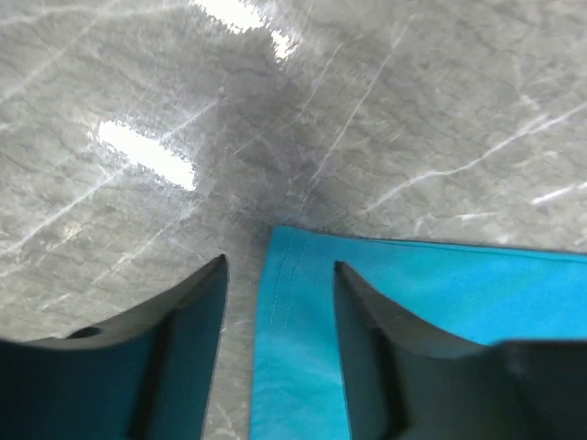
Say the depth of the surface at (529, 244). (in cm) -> 22.4
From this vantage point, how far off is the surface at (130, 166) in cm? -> 17.6
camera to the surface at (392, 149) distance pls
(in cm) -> 18.9
